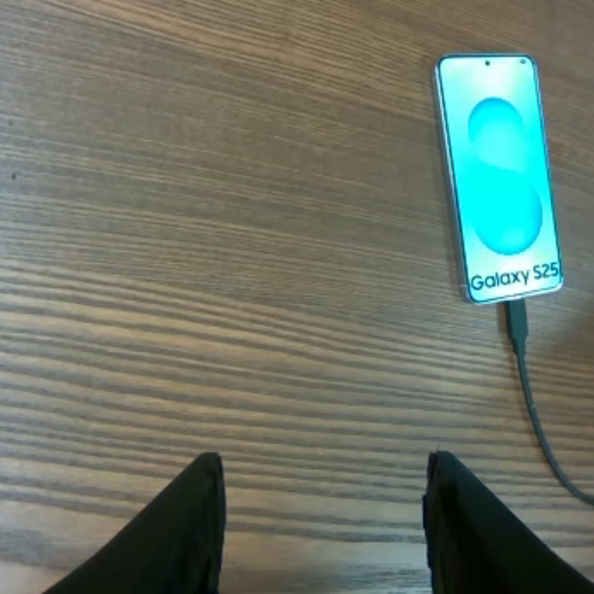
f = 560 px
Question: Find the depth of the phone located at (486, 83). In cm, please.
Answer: 33.0 centimeters

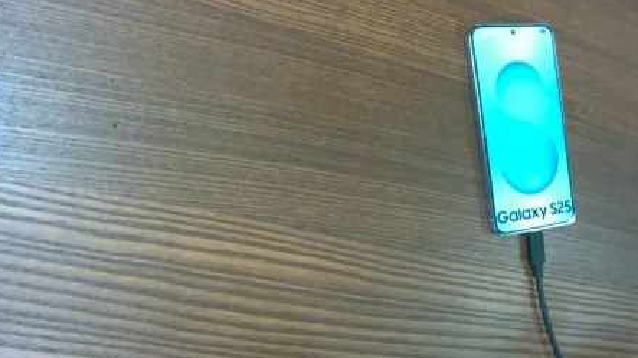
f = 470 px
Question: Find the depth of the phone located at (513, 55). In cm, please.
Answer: 32.6 centimeters

